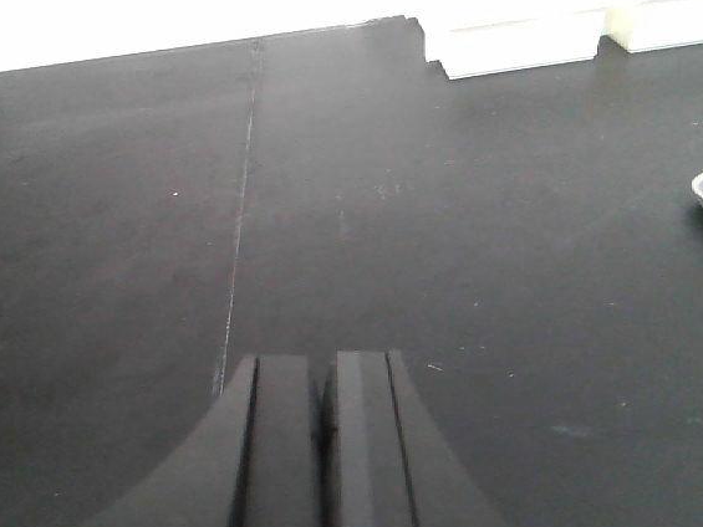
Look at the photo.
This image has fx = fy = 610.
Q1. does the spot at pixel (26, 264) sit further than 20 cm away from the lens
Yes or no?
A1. Yes

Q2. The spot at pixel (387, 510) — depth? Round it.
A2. 8 cm

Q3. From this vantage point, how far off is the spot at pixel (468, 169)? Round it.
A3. 43 cm

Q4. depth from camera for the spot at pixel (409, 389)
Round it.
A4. 10 cm

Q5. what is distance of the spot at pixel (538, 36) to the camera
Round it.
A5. 53 cm

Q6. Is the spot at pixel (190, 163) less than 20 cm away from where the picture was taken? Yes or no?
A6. No

